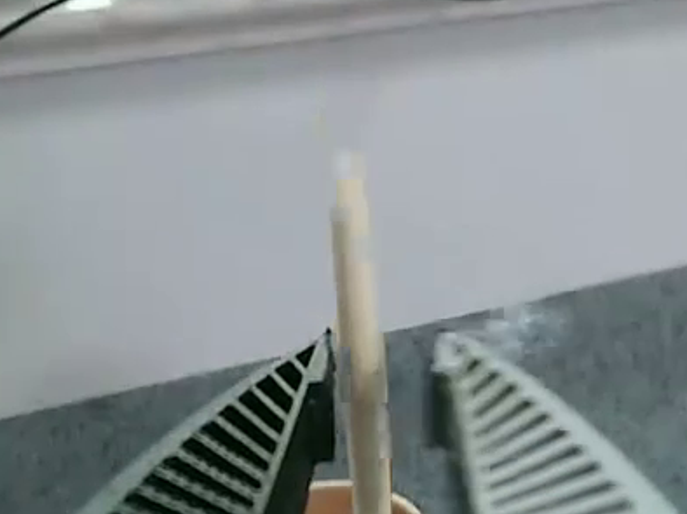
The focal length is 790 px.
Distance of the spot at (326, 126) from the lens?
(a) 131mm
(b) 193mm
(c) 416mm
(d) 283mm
c
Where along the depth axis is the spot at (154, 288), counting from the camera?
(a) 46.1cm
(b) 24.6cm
a
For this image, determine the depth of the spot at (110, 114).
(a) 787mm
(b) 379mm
b
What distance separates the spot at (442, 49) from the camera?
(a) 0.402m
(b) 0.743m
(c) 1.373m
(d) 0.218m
a
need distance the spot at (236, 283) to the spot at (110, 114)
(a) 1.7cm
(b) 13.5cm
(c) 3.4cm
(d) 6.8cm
b
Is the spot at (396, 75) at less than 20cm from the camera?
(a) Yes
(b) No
b
